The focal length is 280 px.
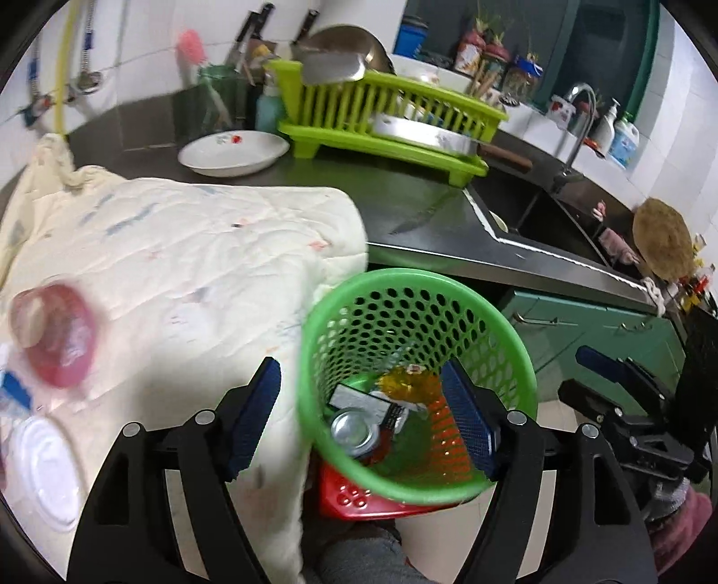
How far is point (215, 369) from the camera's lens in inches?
6.81

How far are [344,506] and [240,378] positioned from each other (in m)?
0.324

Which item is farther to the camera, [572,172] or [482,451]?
[572,172]

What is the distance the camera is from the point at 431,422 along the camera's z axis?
0.420 metres

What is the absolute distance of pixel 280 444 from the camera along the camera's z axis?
15.6 centimetres

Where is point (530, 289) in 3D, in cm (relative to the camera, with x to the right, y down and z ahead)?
(28.4, -0.2, 40.3)

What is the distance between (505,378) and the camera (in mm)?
304

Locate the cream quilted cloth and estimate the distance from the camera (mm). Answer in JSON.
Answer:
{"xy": [189, 252], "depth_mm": 236}

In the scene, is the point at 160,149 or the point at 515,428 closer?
the point at 515,428

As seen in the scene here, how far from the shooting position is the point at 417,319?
0.386 m

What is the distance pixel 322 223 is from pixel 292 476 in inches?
9.56

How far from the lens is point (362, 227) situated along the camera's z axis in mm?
307

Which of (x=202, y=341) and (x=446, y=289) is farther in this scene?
(x=446, y=289)

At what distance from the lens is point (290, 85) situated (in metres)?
0.338

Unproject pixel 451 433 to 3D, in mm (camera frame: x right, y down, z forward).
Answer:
(138, 218, 368)

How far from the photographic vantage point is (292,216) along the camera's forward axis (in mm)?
299

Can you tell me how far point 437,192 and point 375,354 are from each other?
29.9 cm

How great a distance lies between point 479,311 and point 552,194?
2.263 ft

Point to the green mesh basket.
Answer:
(341, 467)
